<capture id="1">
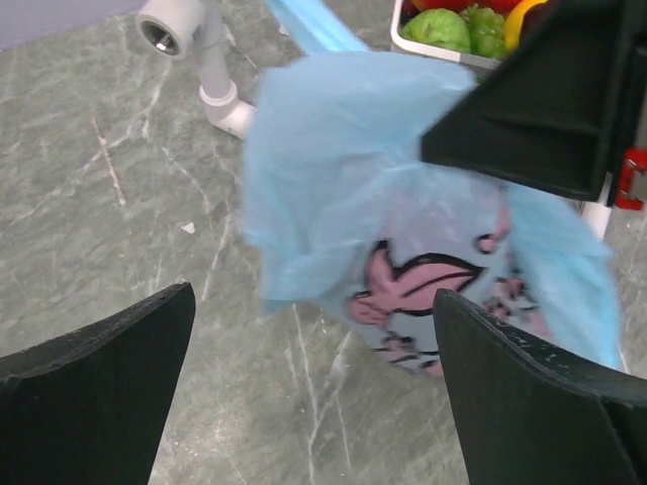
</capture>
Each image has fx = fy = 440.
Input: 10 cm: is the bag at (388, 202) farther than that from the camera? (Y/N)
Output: Y
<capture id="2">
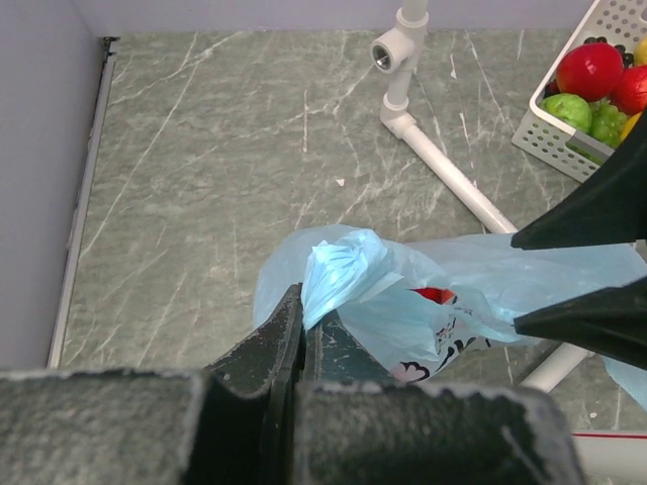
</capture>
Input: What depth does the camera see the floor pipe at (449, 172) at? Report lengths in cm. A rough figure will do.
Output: 55 cm
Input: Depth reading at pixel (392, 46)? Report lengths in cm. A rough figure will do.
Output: 45 cm
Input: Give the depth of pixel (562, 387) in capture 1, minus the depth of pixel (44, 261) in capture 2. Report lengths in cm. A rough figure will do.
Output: -46 cm
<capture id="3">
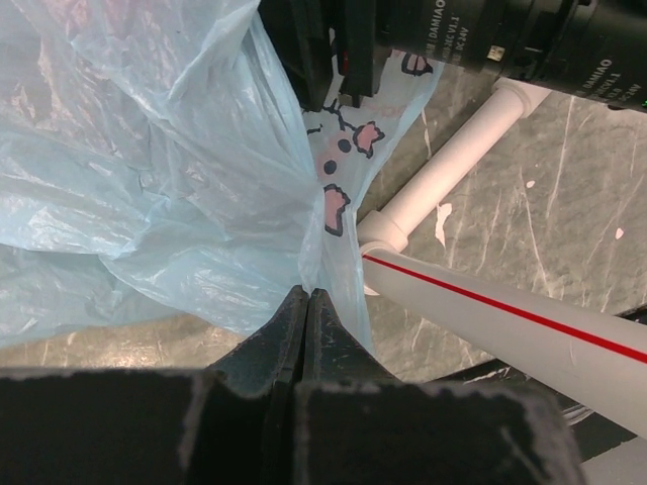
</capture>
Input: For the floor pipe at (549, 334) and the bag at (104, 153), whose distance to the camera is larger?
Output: the bag
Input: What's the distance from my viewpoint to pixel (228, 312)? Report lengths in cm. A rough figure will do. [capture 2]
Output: 51 cm
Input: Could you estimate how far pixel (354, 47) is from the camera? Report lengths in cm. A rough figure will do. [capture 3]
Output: 16 cm
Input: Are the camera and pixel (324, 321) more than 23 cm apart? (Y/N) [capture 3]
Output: N
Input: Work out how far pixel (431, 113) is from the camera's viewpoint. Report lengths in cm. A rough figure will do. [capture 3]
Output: 31 cm
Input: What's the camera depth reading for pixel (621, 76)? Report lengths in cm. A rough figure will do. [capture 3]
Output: 14 cm
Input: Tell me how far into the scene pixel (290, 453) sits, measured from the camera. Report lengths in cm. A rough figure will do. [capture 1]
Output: 34 cm
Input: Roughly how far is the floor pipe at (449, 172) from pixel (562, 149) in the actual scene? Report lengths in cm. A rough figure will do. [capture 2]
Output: 15 cm
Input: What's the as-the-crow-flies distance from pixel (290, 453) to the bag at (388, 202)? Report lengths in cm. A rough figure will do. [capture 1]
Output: 24 cm
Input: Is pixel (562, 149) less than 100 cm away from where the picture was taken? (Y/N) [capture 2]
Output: Y
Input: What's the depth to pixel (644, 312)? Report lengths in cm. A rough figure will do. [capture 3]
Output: 39 cm
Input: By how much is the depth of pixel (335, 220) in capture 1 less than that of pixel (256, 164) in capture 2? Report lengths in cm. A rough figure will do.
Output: 36 cm
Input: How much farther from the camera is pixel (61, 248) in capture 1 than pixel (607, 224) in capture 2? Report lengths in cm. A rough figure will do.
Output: 13 cm
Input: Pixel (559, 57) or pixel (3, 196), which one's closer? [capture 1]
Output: pixel (559, 57)
